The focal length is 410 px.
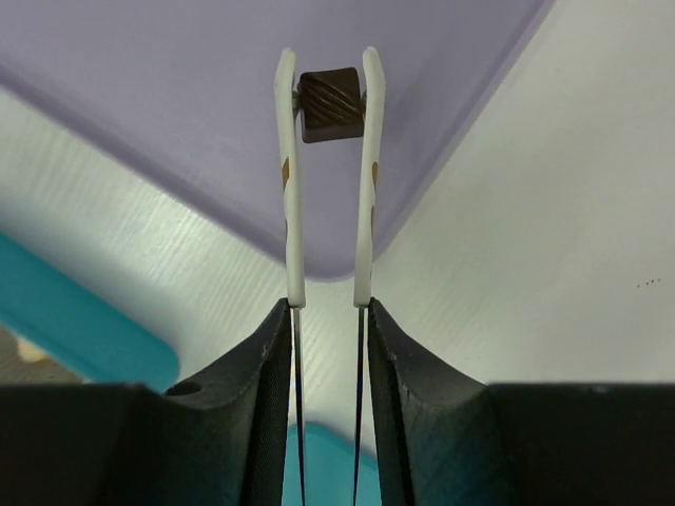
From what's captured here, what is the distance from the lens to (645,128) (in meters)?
0.227

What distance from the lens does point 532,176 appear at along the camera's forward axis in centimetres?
23.4

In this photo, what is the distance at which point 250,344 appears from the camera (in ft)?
0.343

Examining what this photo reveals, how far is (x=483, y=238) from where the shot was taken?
24.1cm

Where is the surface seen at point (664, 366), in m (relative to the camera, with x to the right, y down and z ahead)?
(0.206, 0.070, 0.254)

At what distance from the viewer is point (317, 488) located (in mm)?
277

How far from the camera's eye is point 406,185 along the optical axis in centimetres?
23.4

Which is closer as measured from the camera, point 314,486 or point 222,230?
point 222,230

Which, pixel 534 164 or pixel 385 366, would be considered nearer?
pixel 385 366

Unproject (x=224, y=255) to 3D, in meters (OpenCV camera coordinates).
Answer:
(-0.067, 0.001, 0.248)

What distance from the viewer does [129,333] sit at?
245mm

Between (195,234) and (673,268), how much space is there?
285mm

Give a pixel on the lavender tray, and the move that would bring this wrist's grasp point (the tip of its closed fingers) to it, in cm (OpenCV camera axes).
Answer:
(179, 94), offset (-8.5, -11.0, 7.9)

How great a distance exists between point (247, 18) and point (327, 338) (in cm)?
18.8

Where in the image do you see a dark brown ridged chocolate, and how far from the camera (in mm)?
(331, 103), 159 mm

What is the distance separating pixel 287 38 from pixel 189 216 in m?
0.114

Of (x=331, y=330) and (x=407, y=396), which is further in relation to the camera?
(x=331, y=330)

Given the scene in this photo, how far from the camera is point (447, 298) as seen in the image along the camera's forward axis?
249mm
